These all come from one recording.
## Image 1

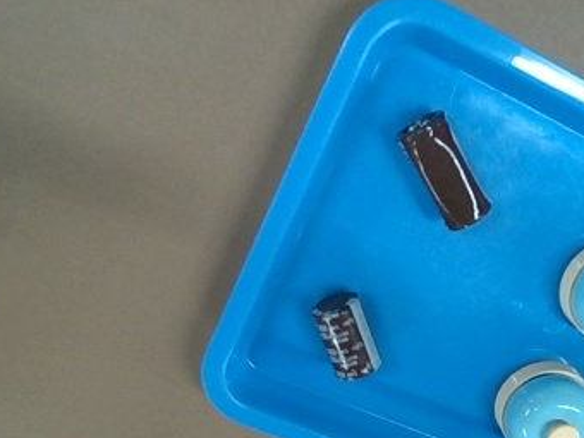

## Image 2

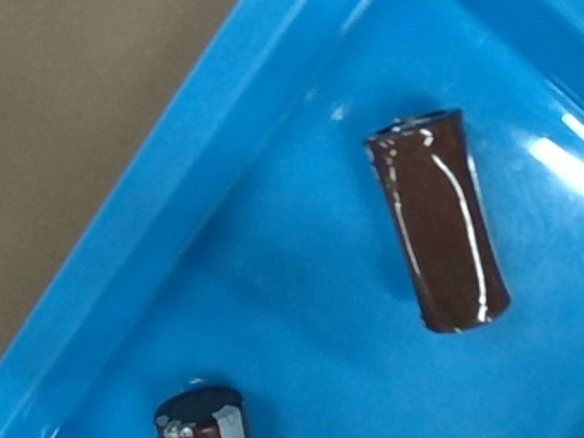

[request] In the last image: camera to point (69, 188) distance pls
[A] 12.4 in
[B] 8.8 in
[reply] [B] 8.8 in
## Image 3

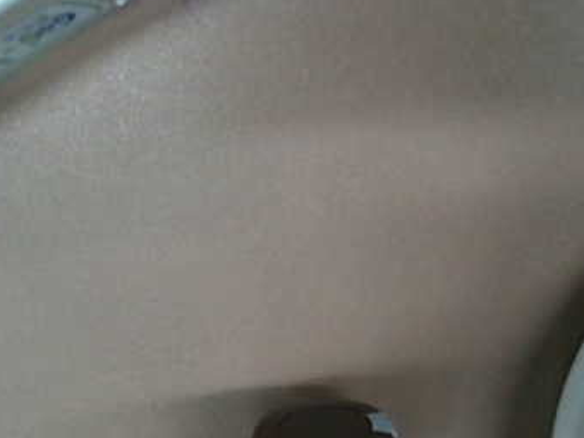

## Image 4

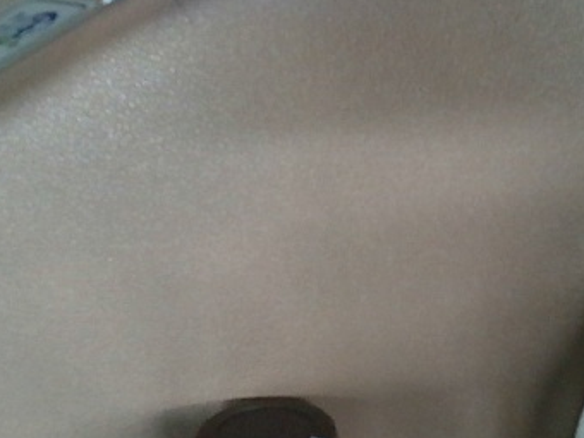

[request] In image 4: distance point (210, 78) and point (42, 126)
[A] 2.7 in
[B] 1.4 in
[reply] [B] 1.4 in
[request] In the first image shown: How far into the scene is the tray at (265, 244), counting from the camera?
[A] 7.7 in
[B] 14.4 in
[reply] [B] 14.4 in
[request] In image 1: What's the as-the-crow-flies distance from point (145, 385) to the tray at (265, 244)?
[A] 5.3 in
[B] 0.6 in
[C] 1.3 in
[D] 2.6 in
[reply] [A] 5.3 in
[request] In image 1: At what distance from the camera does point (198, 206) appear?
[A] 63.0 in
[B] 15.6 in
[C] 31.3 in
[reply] [B] 15.6 in
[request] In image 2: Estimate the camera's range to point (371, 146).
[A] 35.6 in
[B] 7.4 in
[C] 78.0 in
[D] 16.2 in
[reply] [B] 7.4 in
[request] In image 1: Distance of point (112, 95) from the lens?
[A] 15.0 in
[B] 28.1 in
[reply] [A] 15.0 in
